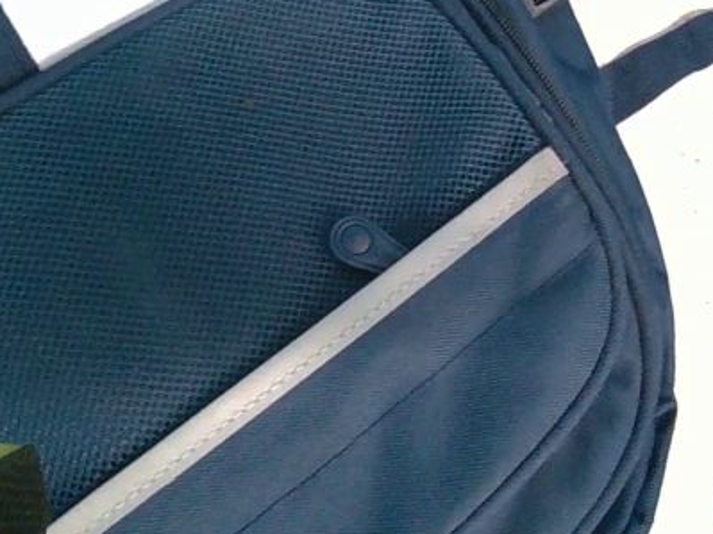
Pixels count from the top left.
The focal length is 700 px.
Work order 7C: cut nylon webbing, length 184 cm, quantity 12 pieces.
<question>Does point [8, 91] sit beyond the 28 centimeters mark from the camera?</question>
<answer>no</answer>
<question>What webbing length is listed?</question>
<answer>The listed webbing length is 184 cm.</answer>
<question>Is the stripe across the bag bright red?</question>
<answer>No, the stripe across the bag is a pale grey or silver color.</answer>
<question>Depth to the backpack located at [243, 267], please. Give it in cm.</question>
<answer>18.4</answer>
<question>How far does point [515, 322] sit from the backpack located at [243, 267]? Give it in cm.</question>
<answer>7.4</answer>
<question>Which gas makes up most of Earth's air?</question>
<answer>Nitrogen</answer>
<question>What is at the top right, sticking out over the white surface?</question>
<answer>It is a dark blue fabric strap.</answer>
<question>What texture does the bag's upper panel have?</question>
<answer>It has a mesh texture with many tiny holes.</answer>
